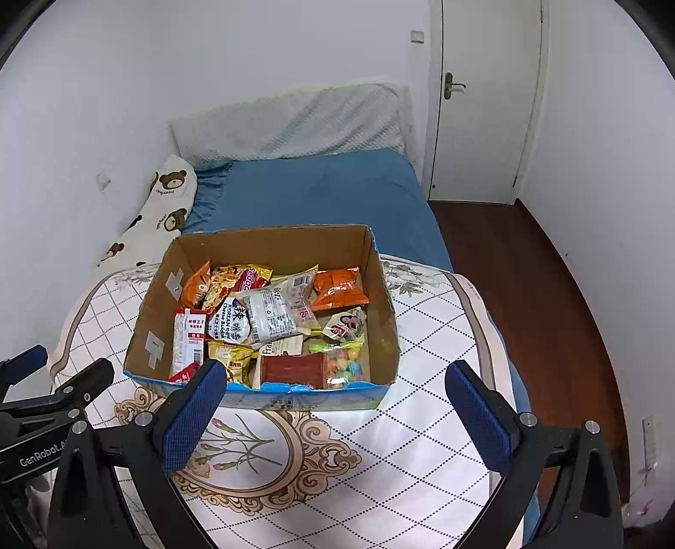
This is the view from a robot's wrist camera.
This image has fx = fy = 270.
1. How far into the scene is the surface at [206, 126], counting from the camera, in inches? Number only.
55.7
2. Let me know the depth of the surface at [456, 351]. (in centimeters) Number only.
39.0
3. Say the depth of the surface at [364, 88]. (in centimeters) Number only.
133.3
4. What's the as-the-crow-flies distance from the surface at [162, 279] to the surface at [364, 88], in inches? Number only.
61.5
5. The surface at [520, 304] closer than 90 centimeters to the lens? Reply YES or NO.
NO
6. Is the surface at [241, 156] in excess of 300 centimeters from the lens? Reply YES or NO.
NO
